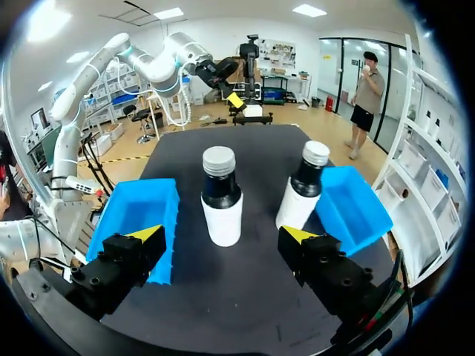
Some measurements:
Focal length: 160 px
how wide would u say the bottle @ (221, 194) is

About 5.9 cm across.

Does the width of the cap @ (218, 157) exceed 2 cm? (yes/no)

yes

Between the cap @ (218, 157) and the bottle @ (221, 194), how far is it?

About 5.0 cm, straight-line.

